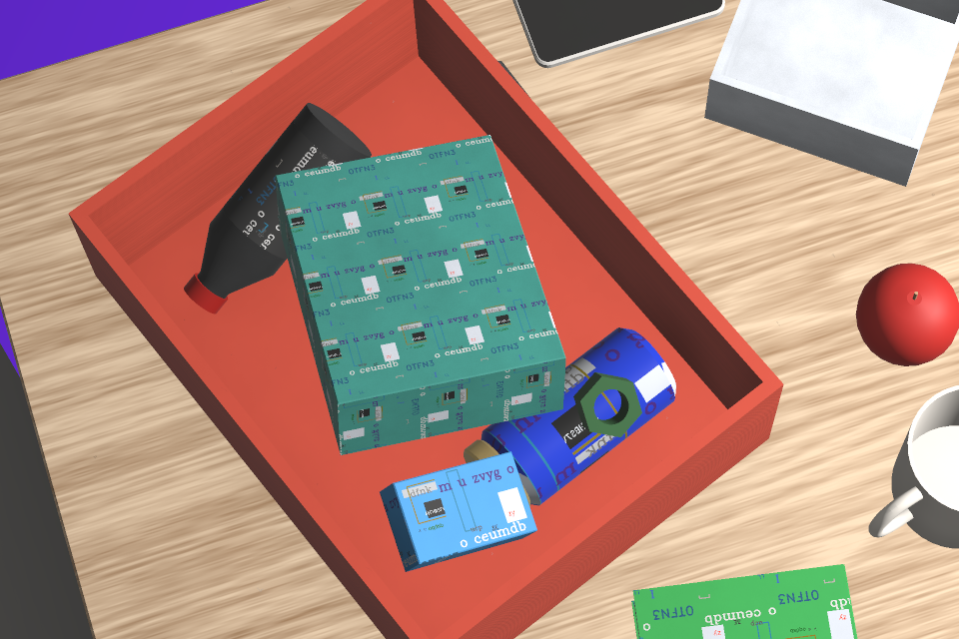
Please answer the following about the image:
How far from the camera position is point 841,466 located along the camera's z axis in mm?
1862

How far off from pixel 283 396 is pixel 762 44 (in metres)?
0.445

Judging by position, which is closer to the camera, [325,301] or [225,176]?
[325,301]

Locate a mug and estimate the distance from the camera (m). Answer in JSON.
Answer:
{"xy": [927, 475], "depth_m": 1.854}

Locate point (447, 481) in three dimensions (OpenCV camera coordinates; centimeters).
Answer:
(-2.2, 10.8, 175.3)

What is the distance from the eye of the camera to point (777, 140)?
1944 mm

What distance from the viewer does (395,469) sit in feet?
6.120

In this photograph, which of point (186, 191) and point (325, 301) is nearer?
point (325, 301)

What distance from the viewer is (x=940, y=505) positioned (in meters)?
1.766

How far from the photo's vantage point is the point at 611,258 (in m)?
1.879

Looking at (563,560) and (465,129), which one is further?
(465,129)

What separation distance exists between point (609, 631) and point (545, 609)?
47 millimetres

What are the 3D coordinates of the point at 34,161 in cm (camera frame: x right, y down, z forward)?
(-32.9, -11.7, 195.6)

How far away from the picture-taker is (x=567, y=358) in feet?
6.204

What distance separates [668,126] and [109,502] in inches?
19.39

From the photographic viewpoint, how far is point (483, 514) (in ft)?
5.762

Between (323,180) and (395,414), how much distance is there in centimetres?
18.4

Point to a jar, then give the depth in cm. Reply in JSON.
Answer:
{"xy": [562, 432], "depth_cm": 180.6}

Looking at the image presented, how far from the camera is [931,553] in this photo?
183.9cm
